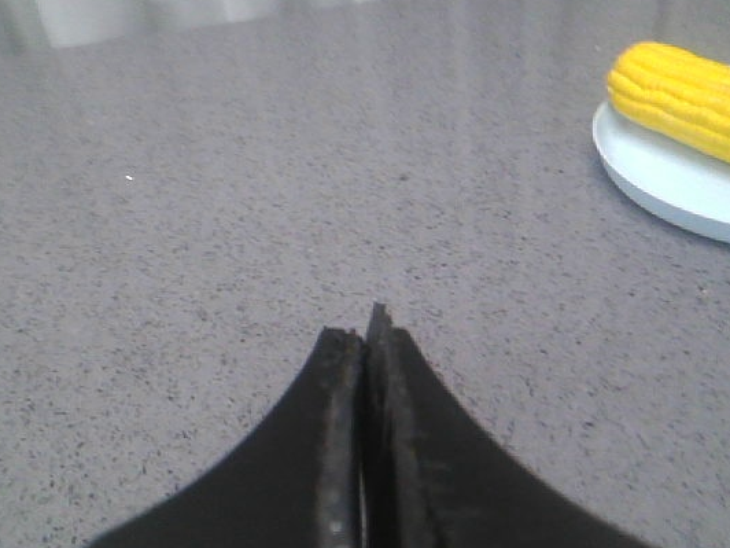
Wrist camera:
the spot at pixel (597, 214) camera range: 37.8 centimeters
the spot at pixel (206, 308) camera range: 35.2 centimeters
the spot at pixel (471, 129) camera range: 46.5 centimeters
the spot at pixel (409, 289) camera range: 34.8 centimeters
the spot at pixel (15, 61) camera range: 65.0 centimeters
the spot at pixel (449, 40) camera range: 58.9 centimeters
